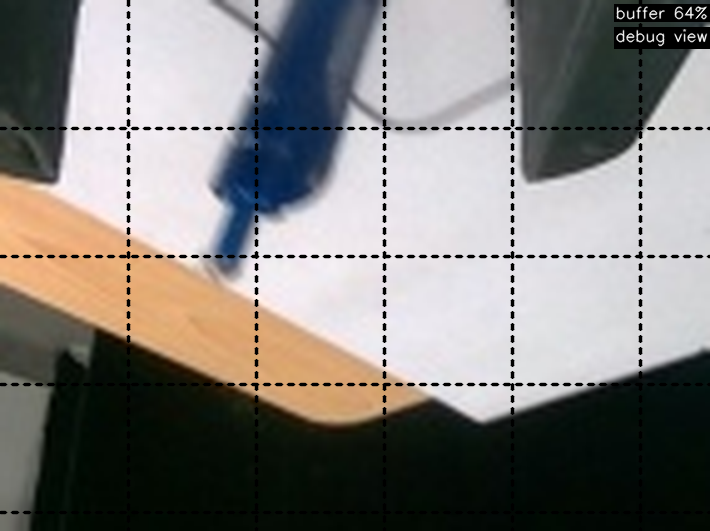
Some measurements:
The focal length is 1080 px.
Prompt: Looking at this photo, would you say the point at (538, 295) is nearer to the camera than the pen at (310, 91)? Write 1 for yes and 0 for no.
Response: 0

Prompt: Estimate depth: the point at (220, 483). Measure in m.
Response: I'd estimate 1.425 m.

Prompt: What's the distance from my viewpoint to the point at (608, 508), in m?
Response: 1.018 m, roughly.

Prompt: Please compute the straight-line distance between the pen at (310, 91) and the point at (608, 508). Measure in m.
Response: Somewhere around 0.930 m.

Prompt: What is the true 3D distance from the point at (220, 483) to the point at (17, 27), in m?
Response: Roughly 1.374 m.

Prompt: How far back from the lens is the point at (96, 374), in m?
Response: The camera is 1.382 m from the point at (96, 374).

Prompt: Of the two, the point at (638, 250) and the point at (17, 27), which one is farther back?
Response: That would be the point at (638, 250).

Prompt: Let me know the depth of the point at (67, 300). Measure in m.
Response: Somewhere near 0.489 m.

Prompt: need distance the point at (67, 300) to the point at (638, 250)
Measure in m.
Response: Roughly 0.249 m.

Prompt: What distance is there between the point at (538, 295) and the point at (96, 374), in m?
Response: Around 1.024 m, point to point.

